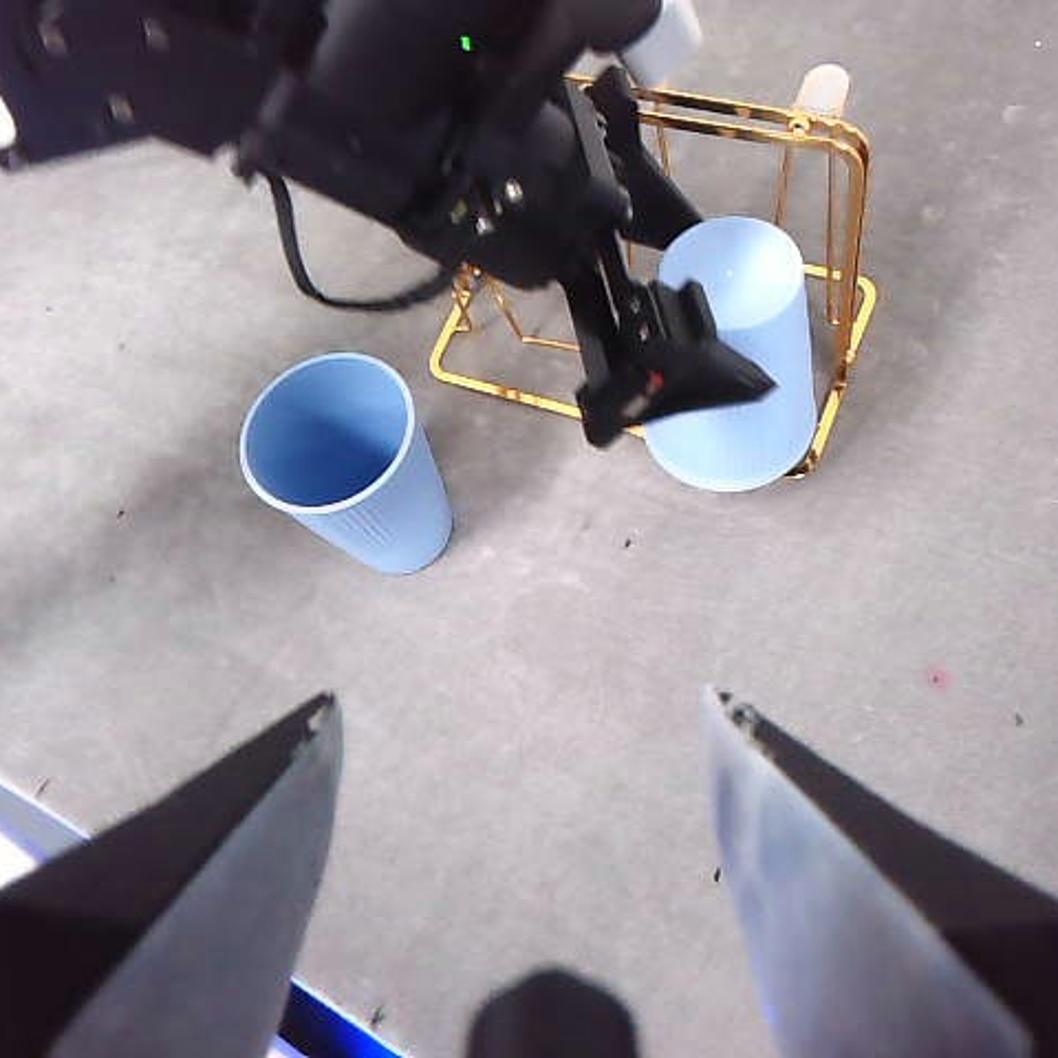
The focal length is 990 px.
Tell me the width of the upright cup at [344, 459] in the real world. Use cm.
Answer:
About 10.9 cm across.
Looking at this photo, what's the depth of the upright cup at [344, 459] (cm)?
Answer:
51.9 cm.
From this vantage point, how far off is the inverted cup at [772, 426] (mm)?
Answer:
It's roughly 429 mm from the lens.
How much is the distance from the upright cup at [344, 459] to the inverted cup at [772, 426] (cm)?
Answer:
About 22.2 cm, straight-line.
